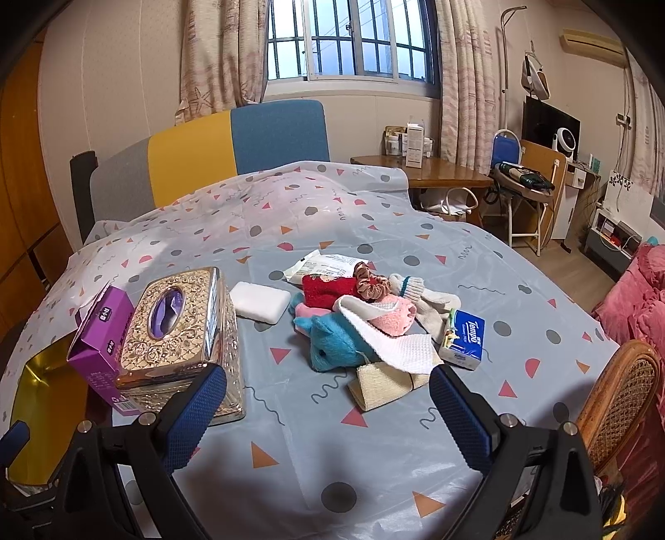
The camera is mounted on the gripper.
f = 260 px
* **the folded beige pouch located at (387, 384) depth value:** 0.243 m.
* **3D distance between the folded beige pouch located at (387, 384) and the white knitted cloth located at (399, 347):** 0.042 m.
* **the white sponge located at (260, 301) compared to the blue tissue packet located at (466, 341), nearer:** The blue tissue packet.
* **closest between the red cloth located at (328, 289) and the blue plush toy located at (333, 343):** The blue plush toy.
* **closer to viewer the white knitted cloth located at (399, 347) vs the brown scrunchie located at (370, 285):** The white knitted cloth.
